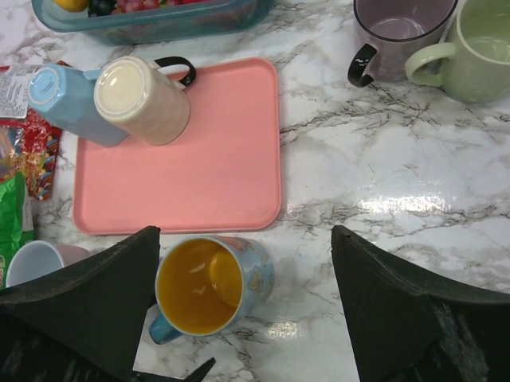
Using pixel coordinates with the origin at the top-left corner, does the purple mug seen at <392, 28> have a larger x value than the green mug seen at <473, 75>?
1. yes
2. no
2
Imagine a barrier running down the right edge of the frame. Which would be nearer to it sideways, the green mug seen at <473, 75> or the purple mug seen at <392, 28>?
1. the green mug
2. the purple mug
1
